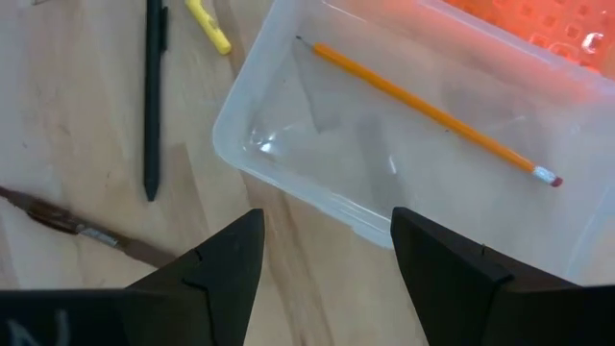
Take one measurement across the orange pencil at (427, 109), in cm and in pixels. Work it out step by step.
Actual size ≈ 19.4 cm
Edges: (297, 36), (560, 184)
Size in pixels = √((560 − 297)² + (184 − 36)²) = 302 px
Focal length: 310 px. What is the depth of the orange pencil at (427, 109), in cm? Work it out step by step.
Depth = focal length × actual size / size in pixels = 310 × 19.4 / 302 = 19.9 cm
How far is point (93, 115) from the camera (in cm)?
20.8
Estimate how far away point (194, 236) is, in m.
0.20
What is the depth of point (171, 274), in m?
0.06
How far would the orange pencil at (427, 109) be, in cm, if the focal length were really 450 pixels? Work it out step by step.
Depth = focal length × actual size / size in pixels = 450 × 19.4 / 302 = 28.9 cm
